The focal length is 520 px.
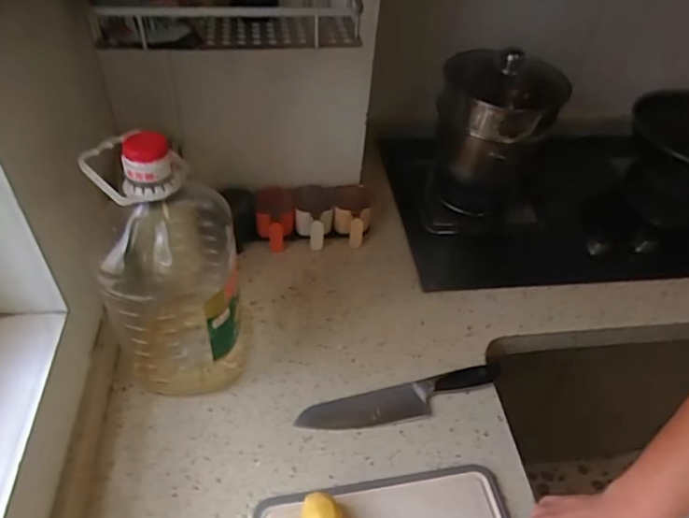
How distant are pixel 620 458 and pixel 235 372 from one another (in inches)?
48.62

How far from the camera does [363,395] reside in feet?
2.347

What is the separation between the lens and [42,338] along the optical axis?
1.907 feet

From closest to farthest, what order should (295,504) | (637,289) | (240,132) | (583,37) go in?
(295,504)
(240,132)
(637,289)
(583,37)

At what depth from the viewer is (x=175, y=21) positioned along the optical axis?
581 mm

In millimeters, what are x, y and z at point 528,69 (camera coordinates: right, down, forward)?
(283, -291, 805)

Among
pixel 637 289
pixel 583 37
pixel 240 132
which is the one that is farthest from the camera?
pixel 583 37

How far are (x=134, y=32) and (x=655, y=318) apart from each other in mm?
846

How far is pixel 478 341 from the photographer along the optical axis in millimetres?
791

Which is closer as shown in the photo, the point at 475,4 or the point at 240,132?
the point at 240,132

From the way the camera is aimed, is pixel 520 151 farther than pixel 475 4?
No

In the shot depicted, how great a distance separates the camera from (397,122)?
1116 millimetres

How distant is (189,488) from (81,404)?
0.524 feet

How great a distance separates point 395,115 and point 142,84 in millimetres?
546

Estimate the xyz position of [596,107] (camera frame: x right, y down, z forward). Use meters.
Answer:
(0.548, -0.331, 1.141)

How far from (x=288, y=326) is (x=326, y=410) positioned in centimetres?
14.8

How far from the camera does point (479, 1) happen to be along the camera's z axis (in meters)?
1.077

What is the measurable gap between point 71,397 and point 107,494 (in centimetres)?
11.7

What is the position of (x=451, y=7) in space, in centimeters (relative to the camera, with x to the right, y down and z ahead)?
(21.5, -50.5, 105.1)

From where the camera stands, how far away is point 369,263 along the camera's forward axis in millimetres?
899

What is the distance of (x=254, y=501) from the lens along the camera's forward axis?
606mm

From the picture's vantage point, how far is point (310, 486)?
62.3 cm

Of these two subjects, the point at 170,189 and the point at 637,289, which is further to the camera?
the point at 637,289
